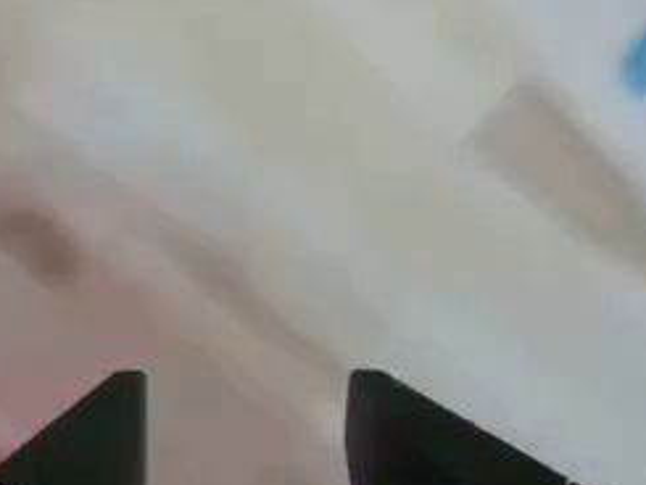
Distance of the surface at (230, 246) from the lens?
0.291 m.
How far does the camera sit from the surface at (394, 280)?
0.298 m.
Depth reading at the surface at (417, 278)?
0.299 m.
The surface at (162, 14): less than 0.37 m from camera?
Yes.
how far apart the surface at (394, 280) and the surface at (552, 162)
0.066 m.
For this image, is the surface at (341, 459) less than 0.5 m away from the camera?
Yes.
